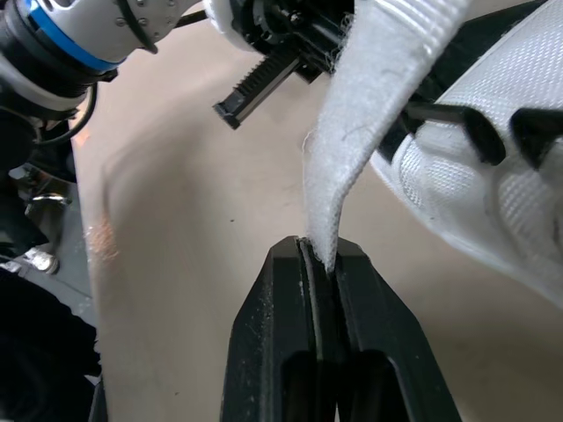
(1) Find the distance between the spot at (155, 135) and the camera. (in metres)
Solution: 0.293 m
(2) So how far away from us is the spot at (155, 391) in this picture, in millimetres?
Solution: 140 mm
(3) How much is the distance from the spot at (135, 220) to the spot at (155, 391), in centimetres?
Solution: 12.2 cm
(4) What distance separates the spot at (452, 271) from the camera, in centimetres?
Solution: 10.2 cm
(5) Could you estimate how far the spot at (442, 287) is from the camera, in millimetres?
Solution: 100 mm
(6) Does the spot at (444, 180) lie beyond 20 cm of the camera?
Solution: no
